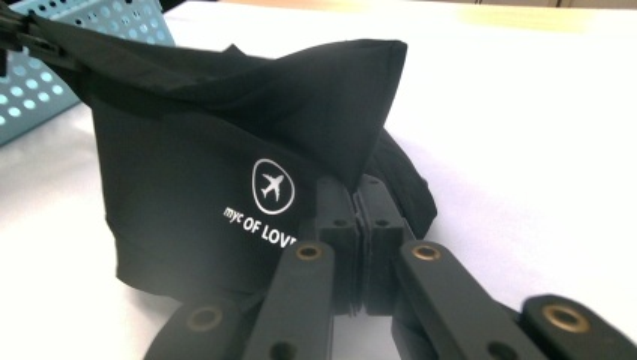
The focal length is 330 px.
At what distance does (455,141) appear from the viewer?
21.4 cm

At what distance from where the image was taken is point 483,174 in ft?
0.626

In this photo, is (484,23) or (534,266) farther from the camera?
(484,23)

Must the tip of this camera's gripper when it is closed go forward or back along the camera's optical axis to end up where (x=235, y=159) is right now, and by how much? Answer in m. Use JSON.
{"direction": "forward", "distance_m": 0.025}

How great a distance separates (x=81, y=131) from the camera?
326 mm

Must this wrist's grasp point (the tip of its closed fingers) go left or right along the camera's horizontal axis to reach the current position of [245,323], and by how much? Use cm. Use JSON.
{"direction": "left", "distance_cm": 2.1}

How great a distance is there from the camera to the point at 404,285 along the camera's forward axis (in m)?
0.067

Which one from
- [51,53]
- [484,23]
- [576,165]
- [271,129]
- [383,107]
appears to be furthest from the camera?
[484,23]

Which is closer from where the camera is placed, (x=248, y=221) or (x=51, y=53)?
(x=248, y=221)

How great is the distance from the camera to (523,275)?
0.482 ft

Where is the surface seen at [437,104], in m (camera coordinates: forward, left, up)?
(0.244, -0.090, 0.057)

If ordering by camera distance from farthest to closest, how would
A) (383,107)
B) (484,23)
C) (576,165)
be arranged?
1. (484,23)
2. (576,165)
3. (383,107)

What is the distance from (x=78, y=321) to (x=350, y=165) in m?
0.177

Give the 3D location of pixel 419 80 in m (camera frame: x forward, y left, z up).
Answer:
(0.271, -0.085, 0.083)

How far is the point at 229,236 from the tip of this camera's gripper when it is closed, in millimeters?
58

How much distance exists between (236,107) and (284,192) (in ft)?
0.168

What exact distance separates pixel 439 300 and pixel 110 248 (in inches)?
8.67

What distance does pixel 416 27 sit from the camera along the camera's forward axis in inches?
13.27

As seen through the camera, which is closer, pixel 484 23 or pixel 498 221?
pixel 498 221

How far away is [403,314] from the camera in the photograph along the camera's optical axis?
0.241 feet

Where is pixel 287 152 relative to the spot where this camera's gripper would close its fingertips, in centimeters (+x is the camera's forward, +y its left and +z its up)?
(1.6, 2.1, 1.7)

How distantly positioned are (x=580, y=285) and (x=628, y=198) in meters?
0.060

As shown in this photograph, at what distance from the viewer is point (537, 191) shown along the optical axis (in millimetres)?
175

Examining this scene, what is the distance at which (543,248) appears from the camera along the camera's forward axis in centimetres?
15.4

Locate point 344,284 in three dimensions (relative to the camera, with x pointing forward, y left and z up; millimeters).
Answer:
(80, -7, -26)

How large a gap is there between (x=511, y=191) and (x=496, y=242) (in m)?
0.036

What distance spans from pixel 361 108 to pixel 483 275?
4.06 inches
